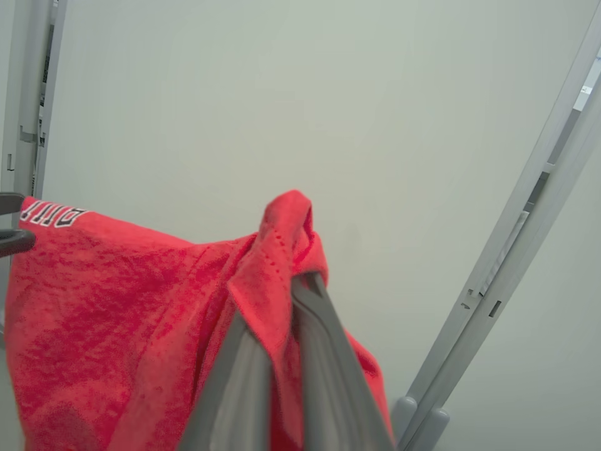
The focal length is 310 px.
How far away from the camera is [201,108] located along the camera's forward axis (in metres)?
0.623

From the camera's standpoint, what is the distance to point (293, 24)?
56.5 centimetres

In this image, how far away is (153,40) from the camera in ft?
2.010

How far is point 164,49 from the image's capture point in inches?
24.09

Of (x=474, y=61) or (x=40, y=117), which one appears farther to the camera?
(x=40, y=117)

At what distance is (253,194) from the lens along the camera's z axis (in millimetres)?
639

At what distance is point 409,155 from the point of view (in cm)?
57.8

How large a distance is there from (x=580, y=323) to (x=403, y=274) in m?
0.329

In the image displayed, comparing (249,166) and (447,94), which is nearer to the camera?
(447,94)

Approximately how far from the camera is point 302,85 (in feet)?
1.915

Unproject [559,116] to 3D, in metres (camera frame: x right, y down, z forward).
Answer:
(0.421, -0.177, 0.525)

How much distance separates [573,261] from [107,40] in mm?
1001

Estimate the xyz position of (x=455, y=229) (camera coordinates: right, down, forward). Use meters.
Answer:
(0.286, 0.008, 0.586)

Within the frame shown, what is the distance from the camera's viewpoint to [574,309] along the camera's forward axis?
56.8cm

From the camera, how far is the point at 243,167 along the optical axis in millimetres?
633

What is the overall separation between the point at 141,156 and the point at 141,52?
20.8 cm

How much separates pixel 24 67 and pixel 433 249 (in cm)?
86.5

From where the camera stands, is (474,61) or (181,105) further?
(181,105)

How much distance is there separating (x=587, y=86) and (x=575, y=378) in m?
0.526

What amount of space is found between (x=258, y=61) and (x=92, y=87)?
15.19 inches

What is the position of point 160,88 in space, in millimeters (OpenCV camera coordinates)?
(-289, -285, 628)
